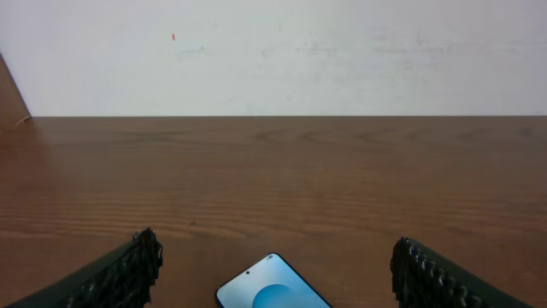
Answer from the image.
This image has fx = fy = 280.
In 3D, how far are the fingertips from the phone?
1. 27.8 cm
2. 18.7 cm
2
